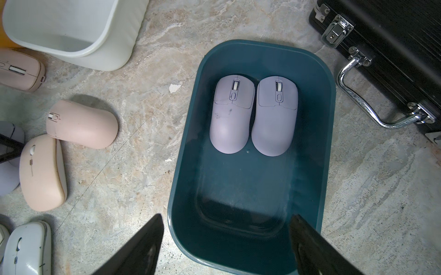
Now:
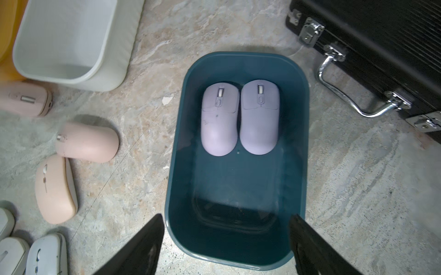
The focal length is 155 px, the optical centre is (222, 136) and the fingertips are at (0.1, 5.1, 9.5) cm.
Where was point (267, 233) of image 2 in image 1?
[273, 240]
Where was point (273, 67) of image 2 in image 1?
[295, 64]
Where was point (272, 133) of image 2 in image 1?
[287, 135]
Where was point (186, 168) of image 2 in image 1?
[192, 164]
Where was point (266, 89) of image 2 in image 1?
[284, 87]
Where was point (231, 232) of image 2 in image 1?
[234, 236]
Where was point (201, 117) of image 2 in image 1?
[212, 110]
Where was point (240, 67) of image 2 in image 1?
[258, 60]
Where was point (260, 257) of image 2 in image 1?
[265, 266]
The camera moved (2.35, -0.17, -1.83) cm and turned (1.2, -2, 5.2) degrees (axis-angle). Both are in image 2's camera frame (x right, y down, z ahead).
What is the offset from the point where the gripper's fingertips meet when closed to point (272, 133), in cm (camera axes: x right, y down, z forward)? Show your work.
Same point in image 1: (287, 135)
Lens distortion: small
With the camera's turn undone = (287, 135) rotated by (-1.2, 2, -5.2) degrees = (293, 132)
Disparity in x = 293 - 272 = 21 px
Pixels from centre = 293 - 222 = 71 px
Depth = (focal length * move right - pixels from centre * move ahead) / disparity = (155 * 2.35 - 71 * (-1.83)) / 21 = (364.25 - (-129.93)) / 21 = 494.18 / 21 = 23.5 cm
Right of the camera ≈ 7.5 cm
Down from the camera ≈ -0.3 cm
Offset = (right, down, depth) - fingertips = (7.5, -0.3, 23.5) - (0.1, 5.1, 9.5) = (7.4, -5.4, 14.0) cm
Between the fingers? no
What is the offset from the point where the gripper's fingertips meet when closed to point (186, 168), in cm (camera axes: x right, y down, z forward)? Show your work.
Same point in image 1: (192, 164)
Lens distortion: small
With the camera's turn undone = (192, 164) rotated by (-1.2, 2, -5.2) degrees = (200, 170)
Disparity in x = 200 - 186 = 14 px
Pixels from centre = 200 - 222 = -22 px
Depth = (focal length * move right - pixels from centre * move ahead) / disparity = (155 * 2.35 - (-22) * (-1.83)) / 14 = (364.25 - 40.26) / 14 = 323.99 / 14 = 23.1 cm
Right of the camera ≈ -5.4 cm
Down from the camera ≈ 4.5 cm
Offset = (right, down, depth) - fingertips = (-5.4, 4.5, 23.1) - (0.1, 5.1, 9.5) = (-5.5, -0.6, 13.6) cm
Between the fingers? no
